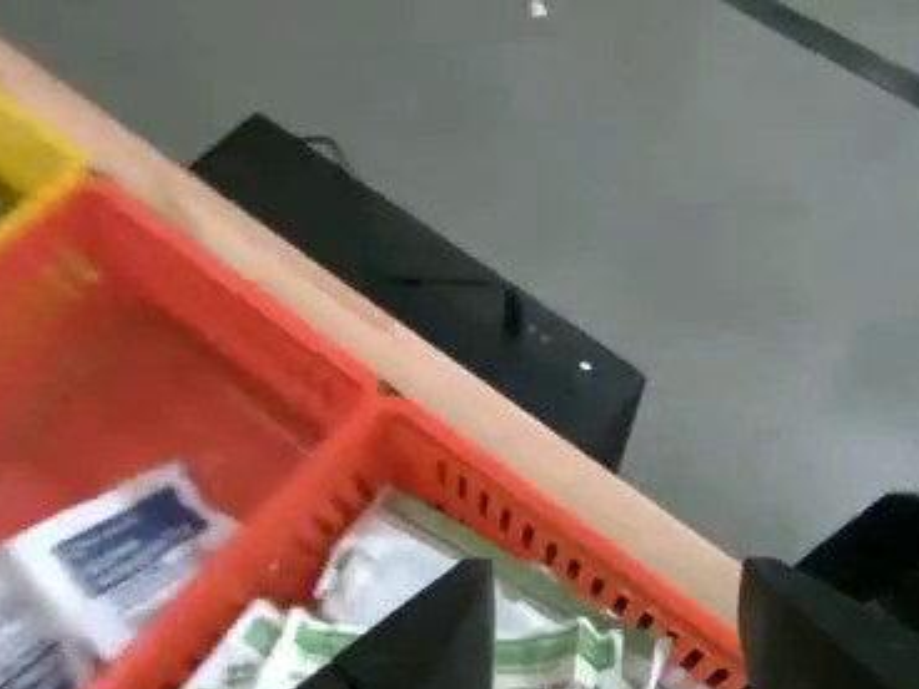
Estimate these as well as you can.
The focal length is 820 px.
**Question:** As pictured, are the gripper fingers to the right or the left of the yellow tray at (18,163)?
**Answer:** right

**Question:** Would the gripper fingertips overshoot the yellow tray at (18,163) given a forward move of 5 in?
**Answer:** no

